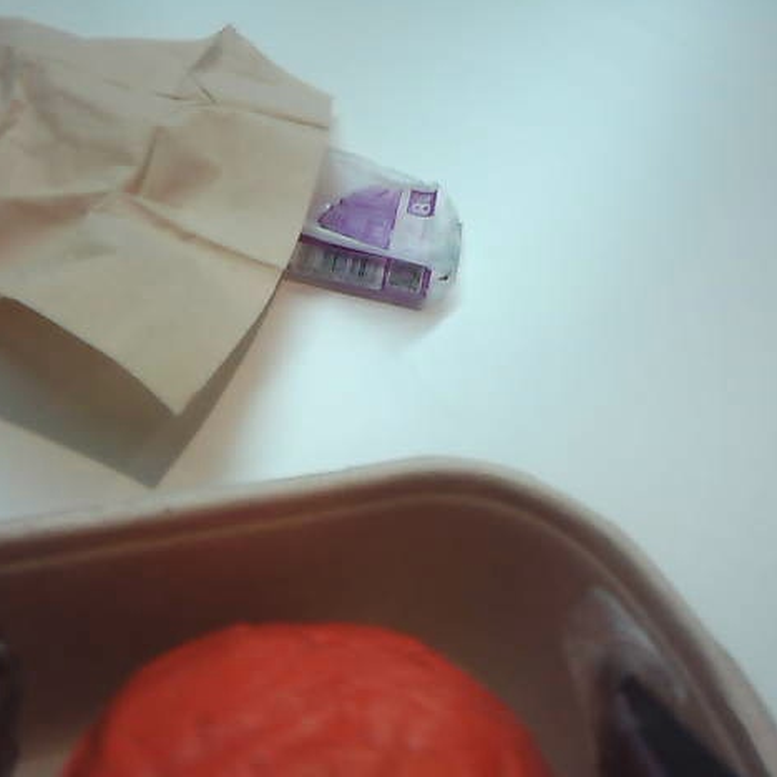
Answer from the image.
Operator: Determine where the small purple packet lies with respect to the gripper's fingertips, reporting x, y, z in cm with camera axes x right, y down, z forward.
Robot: [1.1, -8.3, 15.3]
